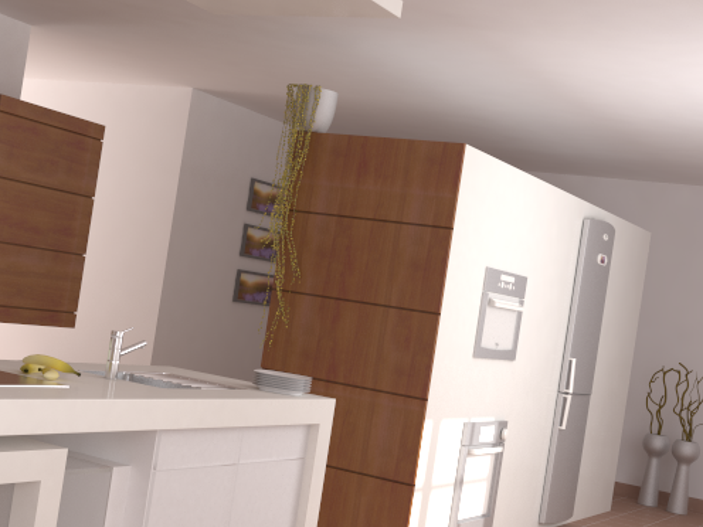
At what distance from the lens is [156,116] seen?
8.77m

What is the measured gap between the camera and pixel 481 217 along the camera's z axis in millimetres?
6179

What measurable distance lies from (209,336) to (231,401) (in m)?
4.91

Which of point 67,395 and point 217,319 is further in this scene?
point 217,319

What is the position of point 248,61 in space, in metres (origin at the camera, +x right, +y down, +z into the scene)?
(-0.60, -1.18, 7.35)

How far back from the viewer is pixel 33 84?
30.5ft

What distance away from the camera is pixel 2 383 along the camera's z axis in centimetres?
365

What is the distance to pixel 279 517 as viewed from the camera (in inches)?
191

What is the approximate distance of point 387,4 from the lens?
5000 mm

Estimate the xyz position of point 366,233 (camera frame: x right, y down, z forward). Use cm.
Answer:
(7, -15, 606)

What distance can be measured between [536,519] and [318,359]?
7.22 ft

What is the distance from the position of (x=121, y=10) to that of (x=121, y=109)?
2.58 m

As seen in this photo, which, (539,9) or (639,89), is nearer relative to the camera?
(539,9)

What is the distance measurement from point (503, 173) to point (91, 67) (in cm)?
332

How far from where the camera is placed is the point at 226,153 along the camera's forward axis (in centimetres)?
914

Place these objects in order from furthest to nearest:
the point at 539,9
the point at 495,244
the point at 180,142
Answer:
1. the point at 180,142
2. the point at 495,244
3. the point at 539,9

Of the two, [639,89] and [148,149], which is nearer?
[639,89]

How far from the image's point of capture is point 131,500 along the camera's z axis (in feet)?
13.4

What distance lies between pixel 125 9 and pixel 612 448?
4.73 metres

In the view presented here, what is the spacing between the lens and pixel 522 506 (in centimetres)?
730

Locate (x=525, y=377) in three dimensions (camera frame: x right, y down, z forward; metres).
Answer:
(0.96, 0.63, 7.07)

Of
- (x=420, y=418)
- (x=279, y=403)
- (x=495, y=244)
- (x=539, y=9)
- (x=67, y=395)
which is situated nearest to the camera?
(x=67, y=395)

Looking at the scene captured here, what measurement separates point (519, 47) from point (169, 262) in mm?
3502
